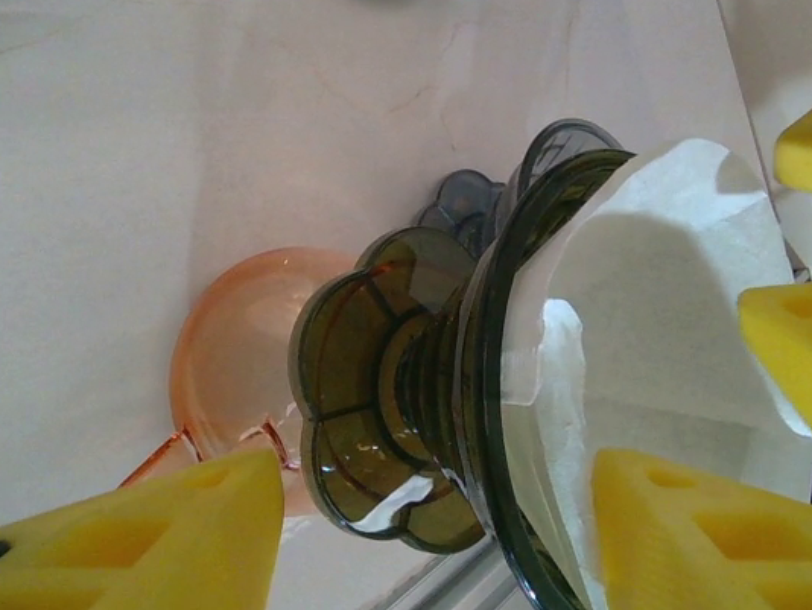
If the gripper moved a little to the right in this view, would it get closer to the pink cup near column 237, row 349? No.
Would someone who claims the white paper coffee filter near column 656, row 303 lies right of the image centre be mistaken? No.
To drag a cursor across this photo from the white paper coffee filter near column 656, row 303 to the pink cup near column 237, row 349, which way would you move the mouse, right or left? Left.
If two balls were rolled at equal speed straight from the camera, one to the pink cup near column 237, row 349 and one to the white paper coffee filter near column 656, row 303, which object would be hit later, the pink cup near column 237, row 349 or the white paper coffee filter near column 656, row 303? The pink cup.
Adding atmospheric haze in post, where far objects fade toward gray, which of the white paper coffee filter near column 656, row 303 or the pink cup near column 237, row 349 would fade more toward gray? The pink cup.
